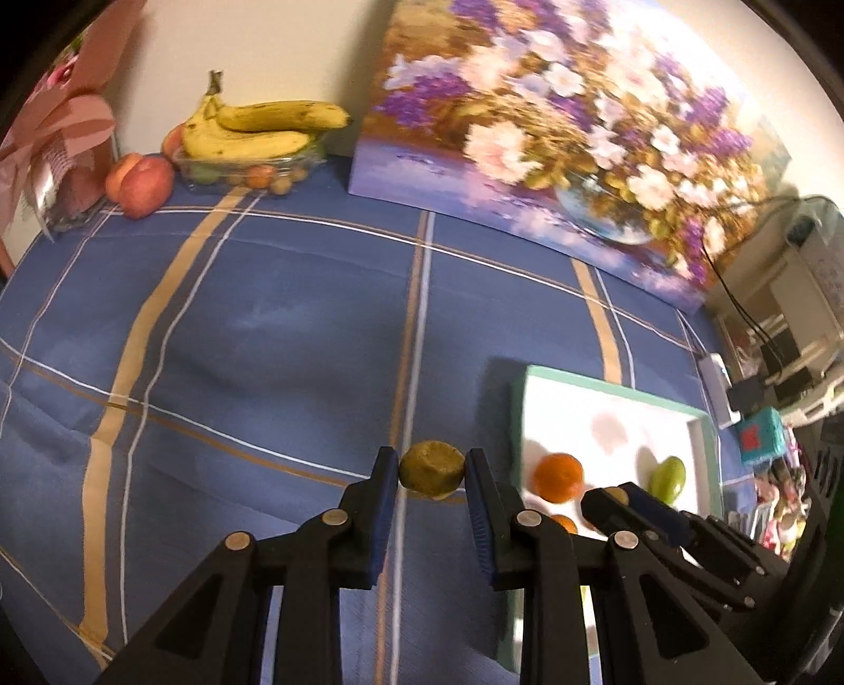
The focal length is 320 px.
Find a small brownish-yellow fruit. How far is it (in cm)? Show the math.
Position in the image: (432, 467)
Opposite edges: (421, 494), (442, 442)
Span in pixels = √((442 - 421)² + (494 - 442)²) = 56 px
Physical span ≈ 2.1 cm
Depth = focal length × physical span / span in pixels = 320 × 2.1 / 56 = 12.0 cm
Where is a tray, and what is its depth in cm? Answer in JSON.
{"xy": [620, 431], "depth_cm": 27.0}
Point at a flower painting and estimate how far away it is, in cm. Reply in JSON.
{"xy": [587, 129], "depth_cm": 24.7}
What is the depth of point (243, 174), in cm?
27.3
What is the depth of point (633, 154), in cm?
25.7
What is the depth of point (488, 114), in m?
0.250
